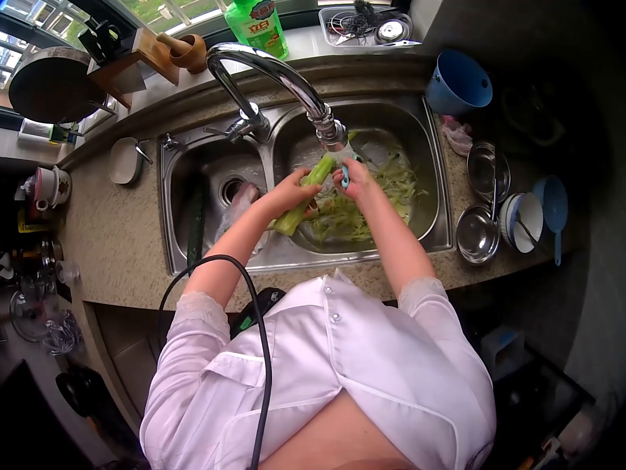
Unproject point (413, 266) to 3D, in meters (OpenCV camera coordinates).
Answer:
(0.167, 0.053, 0.375)

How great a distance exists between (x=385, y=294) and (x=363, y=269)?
8.8 centimetres

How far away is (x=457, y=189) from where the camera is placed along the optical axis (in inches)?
20.85

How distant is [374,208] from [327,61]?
37.3 centimetres

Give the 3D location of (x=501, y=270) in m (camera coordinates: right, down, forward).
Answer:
(0.555, 0.107, 0.542)

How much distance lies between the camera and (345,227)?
2.461 ft

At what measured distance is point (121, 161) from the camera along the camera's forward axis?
54.8 cm

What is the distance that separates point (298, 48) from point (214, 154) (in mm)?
471

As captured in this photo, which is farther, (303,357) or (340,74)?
(340,74)

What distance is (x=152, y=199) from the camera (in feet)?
1.913

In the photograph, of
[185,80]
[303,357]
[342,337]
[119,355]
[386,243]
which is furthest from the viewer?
[119,355]

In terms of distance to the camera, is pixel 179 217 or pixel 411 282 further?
pixel 179 217

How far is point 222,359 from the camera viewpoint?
0.674 ft

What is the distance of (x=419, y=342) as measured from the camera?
233 millimetres

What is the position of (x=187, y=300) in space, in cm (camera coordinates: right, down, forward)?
(-18.7, 9.9, 31.9)

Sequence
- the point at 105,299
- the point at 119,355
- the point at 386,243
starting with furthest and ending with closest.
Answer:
1. the point at 119,355
2. the point at 105,299
3. the point at 386,243

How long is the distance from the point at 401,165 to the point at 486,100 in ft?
1.204

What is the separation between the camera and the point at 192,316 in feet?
0.950

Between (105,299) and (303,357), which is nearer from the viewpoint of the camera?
(303,357)

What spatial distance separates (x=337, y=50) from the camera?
0.441m

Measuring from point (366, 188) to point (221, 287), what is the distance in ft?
1.035

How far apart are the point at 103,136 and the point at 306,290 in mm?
823

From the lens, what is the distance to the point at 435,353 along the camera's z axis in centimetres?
21.6
